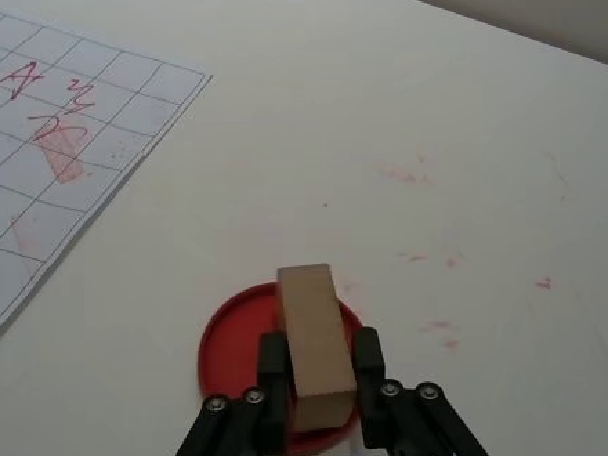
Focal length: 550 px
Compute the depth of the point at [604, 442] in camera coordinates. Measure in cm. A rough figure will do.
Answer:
20 cm
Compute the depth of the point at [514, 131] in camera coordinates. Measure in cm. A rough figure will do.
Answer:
32 cm
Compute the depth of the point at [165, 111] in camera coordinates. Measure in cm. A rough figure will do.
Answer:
29 cm
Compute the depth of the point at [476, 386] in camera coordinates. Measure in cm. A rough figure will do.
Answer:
21 cm
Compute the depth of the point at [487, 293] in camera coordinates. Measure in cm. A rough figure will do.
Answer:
24 cm
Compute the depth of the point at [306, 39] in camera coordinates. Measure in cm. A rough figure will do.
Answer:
35 cm
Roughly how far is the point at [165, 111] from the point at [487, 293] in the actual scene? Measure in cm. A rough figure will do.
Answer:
19 cm
